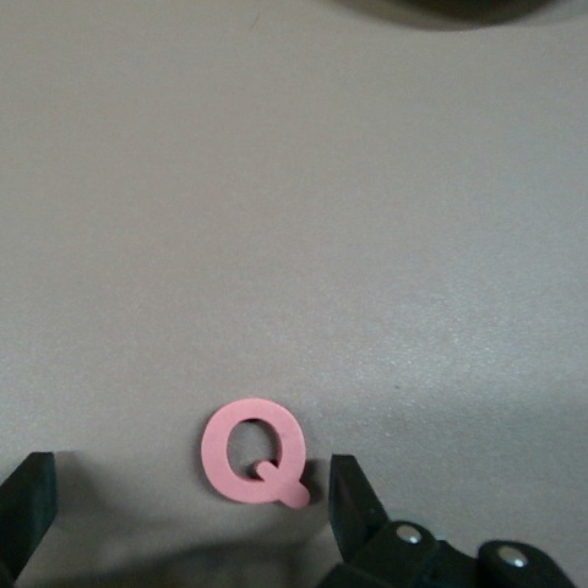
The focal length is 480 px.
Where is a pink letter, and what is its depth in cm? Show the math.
Location: (278, 484)
Opposite edges: (201, 453), (305, 453)
Apparent size = 305 − 201 = 104 px
Actual size ≈ 3.3 cm
Depth = focal length × actual size ÷ apparent size = 480 × 3.3 ÷ 104 = 15.2 cm
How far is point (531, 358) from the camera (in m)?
0.168
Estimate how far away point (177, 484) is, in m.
0.150
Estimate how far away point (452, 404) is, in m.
0.162
